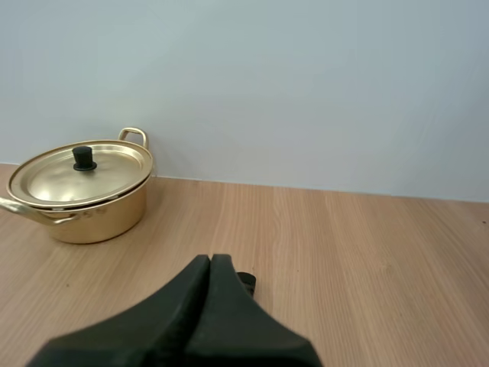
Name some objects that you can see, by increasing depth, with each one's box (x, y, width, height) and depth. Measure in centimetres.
black cylindrical object: [237, 272, 19, 25]; 31.2 cm
gold metal pot: [0, 128, 153, 116]; 33.9 cm
black cylindrical object: [72, 146, 25, 25]; 36.3 cm

